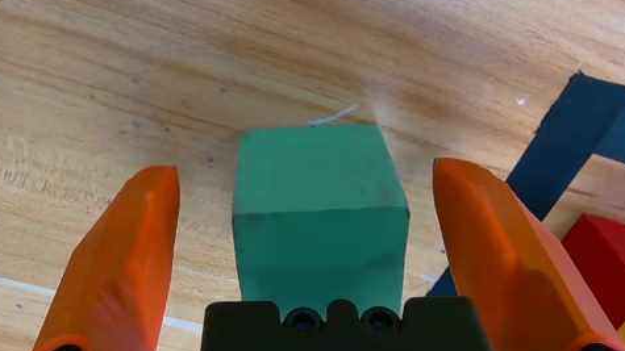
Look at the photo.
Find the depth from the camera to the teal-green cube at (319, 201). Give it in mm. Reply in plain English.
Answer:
The distance between the lens and the teal-green cube at (319, 201) is 114mm.
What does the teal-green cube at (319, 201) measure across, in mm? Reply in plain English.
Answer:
Edge to edge, the teal-green cube at (319, 201) spans 38mm.
